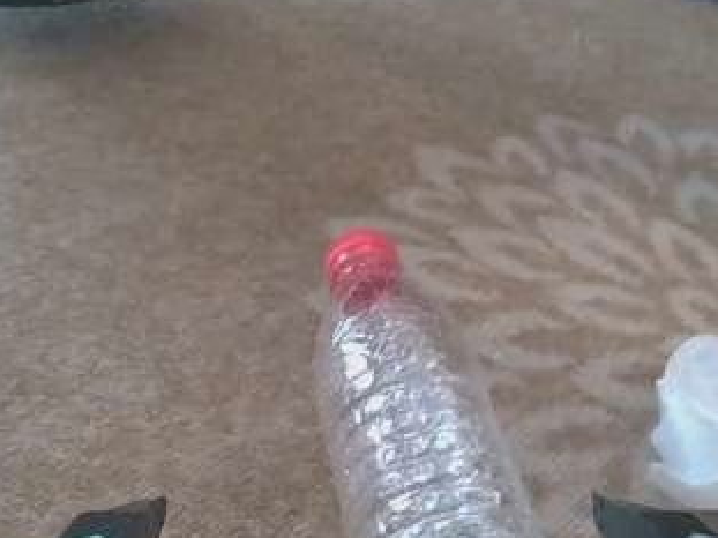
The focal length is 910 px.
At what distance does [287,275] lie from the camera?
438mm

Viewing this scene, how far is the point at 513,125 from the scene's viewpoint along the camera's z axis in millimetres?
578

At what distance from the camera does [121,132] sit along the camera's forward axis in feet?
1.707

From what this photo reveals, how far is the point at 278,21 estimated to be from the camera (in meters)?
0.661

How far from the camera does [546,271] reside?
1.527ft

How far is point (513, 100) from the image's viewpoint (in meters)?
0.607

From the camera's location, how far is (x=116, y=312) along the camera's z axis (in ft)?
1.322

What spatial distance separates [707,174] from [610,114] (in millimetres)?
80

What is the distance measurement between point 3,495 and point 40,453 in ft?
0.071

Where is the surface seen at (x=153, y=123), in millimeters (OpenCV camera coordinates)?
(-120, -85, 531)

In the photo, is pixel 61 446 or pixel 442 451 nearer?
pixel 442 451

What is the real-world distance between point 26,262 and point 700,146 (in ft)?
1.364

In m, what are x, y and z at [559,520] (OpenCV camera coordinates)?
(0.076, 0.096, 0.342)

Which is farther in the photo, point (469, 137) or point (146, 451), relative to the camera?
point (469, 137)

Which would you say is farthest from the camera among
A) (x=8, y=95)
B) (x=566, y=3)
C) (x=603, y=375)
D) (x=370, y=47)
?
(x=566, y=3)

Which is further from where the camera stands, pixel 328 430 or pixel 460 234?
pixel 460 234

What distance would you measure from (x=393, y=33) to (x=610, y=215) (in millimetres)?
239

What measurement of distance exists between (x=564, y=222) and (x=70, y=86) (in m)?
0.306

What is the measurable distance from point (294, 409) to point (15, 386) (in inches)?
4.48

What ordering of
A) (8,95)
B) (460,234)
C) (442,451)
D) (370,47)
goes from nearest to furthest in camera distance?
(442,451), (460,234), (8,95), (370,47)

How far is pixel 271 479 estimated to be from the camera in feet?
1.121

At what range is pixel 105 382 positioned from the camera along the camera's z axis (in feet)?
1.215

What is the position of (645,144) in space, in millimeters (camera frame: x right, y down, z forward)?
(181, -79, 581)
